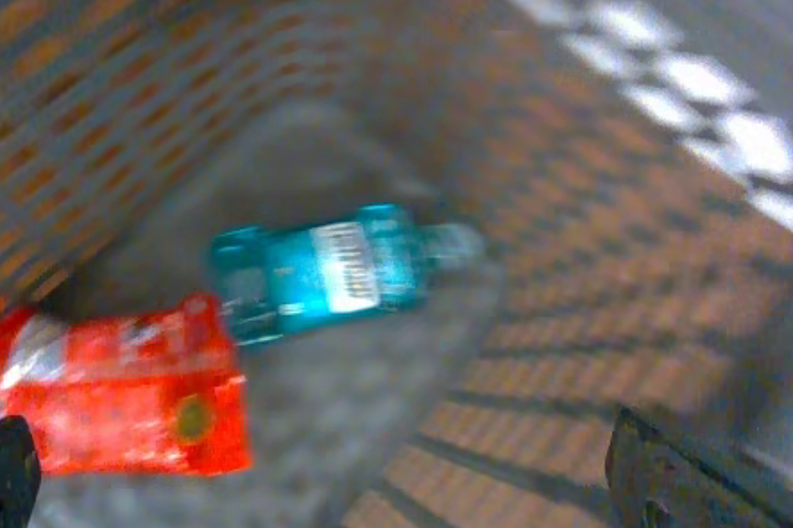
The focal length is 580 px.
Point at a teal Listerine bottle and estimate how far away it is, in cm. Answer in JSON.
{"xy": [323, 274], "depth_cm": 37.2}
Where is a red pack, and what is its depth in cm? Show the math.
Pixel: (120, 387)
Edges: (104, 319), (116, 471)
Apparent size = sqrt((116 - 104)^2 + (471 - 319)^2) = 152 px
Actual size ≈ 9.0 cm
Depth = focal length * actual size / apparent size = 580 * 9.0 / 152 = 34.3 cm
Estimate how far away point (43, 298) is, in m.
0.368
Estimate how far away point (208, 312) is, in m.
0.381
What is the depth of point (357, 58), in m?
0.378
